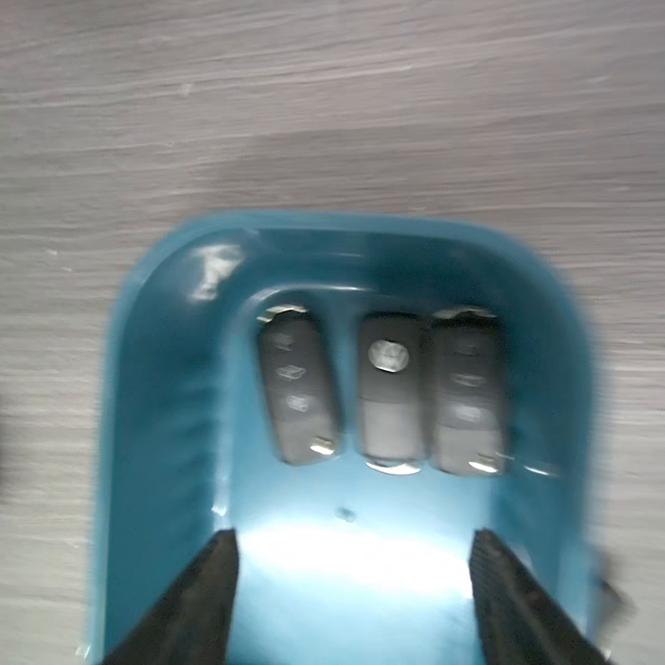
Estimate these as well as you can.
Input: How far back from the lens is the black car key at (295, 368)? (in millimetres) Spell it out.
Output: one hundred sixty-four millimetres
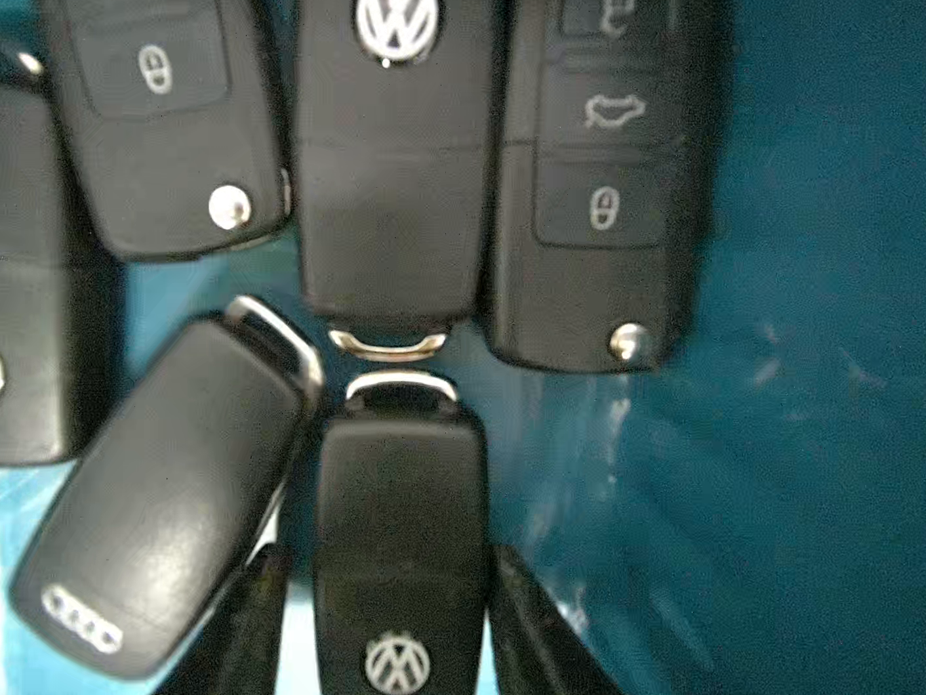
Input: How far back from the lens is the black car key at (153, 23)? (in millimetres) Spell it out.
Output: sixty-two millimetres
